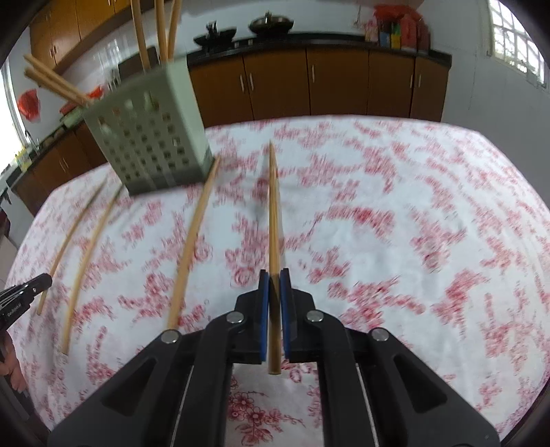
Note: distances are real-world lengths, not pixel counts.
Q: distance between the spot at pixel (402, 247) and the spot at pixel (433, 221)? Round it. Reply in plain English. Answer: Going straight from the spot at pixel (402, 247) to the spot at pixel (433, 221) covers 5 cm.
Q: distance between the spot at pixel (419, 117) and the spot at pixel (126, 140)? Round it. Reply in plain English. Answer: Going straight from the spot at pixel (419, 117) to the spot at pixel (126, 140) covers 182 cm.
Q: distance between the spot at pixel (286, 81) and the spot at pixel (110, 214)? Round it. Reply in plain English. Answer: Going straight from the spot at pixel (286, 81) to the spot at pixel (110, 214) covers 125 cm.
